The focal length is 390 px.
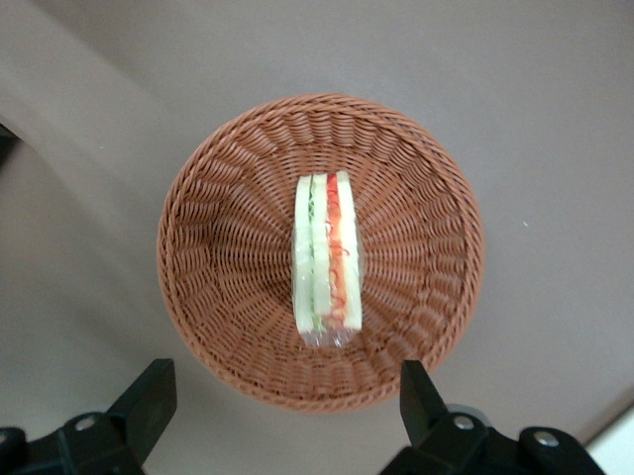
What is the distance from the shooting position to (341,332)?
0.276 m

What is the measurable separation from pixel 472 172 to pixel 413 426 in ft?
1.021

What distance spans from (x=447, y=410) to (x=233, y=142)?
28.2 cm

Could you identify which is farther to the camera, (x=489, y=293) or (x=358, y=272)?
(x=489, y=293)

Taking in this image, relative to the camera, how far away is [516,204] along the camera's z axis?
1.270ft

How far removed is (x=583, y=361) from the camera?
418 mm

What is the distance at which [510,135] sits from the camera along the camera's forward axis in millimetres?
375

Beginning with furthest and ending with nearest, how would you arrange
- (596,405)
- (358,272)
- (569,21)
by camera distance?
(596,405)
(569,21)
(358,272)

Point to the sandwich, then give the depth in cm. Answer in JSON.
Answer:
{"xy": [326, 259], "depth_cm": 30.2}

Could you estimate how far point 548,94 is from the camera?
36.7 cm

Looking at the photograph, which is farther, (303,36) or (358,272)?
(303,36)

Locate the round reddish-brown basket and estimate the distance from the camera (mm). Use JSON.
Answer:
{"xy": [224, 199], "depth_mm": 378}

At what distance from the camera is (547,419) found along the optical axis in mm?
431

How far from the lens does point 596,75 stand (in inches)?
14.35

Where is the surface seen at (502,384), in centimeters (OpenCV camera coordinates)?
(20.3, 15.7, 42.3)

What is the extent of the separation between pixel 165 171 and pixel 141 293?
131 mm

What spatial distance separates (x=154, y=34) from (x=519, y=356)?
496 mm

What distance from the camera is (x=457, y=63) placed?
1.190 ft

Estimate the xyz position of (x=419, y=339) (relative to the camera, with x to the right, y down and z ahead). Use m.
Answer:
(0.096, 0.094, 0.371)
